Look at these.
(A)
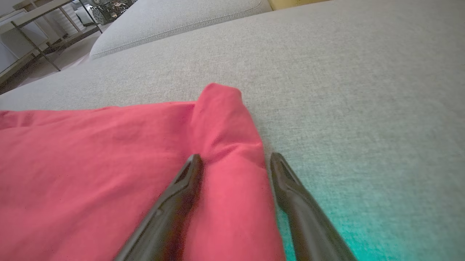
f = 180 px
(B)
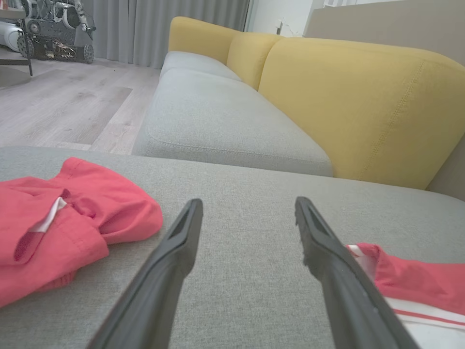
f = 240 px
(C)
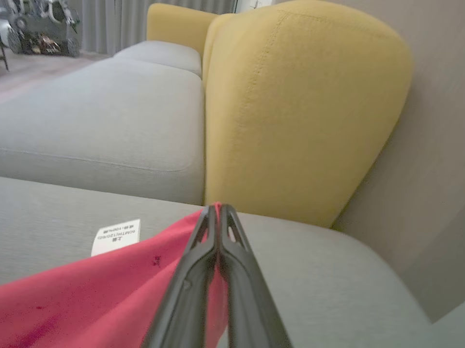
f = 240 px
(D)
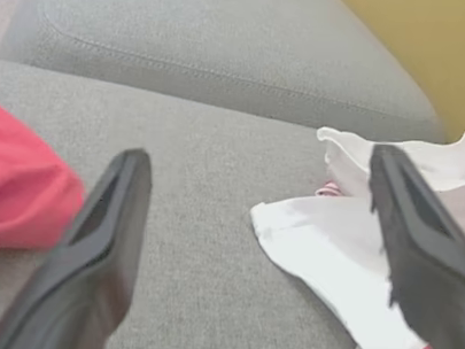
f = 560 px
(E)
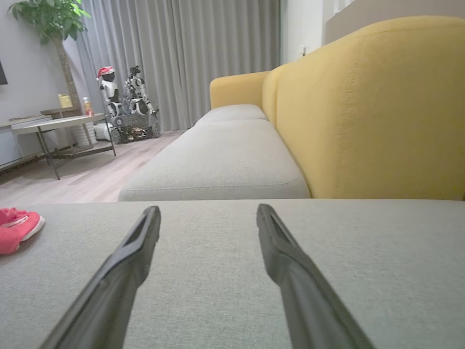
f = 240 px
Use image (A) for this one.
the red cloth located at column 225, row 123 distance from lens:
0.100 m
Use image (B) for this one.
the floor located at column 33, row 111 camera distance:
1.342 m
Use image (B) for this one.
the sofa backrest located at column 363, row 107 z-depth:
0.662 m
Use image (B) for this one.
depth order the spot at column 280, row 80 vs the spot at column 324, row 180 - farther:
the spot at column 280, row 80
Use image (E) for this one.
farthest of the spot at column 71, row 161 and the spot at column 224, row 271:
the spot at column 71, row 161
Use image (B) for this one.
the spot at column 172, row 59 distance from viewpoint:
1.894 m
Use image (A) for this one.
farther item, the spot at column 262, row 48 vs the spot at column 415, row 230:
the spot at column 262, row 48
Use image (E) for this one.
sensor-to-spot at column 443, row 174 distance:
0.543 m
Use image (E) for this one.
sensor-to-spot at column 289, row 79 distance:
1.086 m
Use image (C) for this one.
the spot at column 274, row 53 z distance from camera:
0.379 m
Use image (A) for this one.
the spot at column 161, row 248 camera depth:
0.061 m
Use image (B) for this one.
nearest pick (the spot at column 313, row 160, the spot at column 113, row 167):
the spot at column 113, row 167
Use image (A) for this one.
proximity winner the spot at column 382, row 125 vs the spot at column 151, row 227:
the spot at column 151, row 227
